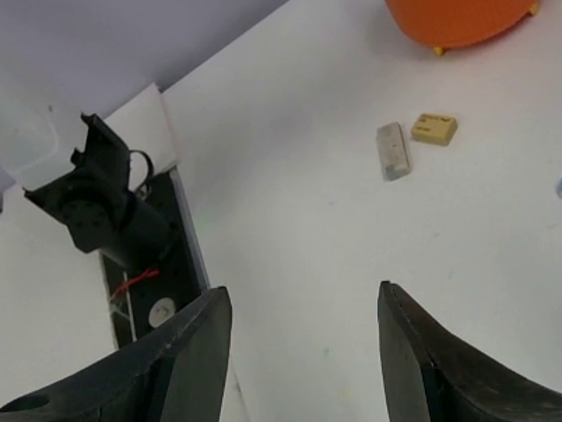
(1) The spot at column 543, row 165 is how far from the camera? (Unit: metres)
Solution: The depth is 0.39m.
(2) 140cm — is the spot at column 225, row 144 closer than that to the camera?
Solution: Yep
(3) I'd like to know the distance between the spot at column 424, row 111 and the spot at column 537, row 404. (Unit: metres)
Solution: Just about 0.44m.
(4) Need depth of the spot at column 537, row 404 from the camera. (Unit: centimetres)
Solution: Around 7cm.
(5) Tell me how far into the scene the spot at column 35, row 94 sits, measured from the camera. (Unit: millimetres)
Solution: Depth: 416mm.
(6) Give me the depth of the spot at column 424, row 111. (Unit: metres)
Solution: About 0.48m.
